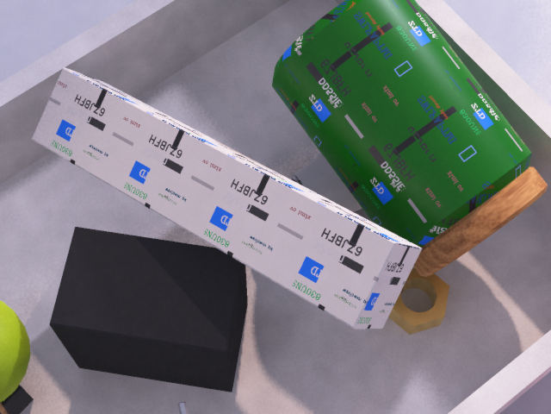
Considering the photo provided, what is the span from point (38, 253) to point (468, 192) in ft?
0.842

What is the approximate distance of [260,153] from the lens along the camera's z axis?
1.972ft

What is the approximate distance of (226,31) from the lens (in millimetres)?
625

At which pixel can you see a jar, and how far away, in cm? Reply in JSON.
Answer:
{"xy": [407, 128], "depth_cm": 47.5}

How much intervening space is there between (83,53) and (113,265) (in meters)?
0.134

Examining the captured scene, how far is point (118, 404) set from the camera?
0.537 metres

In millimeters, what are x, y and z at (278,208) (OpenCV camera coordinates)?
(1, 1, 448)

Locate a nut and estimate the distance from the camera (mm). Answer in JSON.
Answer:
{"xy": [429, 316], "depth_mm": 541}

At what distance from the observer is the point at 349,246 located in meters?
0.430

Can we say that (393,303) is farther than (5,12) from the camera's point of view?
No

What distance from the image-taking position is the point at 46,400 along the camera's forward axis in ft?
1.764

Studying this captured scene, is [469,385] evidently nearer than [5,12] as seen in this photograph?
Yes

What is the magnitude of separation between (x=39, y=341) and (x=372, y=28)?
0.836 feet

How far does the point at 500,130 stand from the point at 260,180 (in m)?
0.127

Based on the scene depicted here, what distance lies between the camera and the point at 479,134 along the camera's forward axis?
0.479 m

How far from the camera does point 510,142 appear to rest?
0.487m

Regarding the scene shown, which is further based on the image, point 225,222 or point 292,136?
point 292,136

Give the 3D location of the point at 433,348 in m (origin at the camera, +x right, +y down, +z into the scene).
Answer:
(0.090, 0.080, 0.552)

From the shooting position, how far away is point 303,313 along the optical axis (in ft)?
1.835
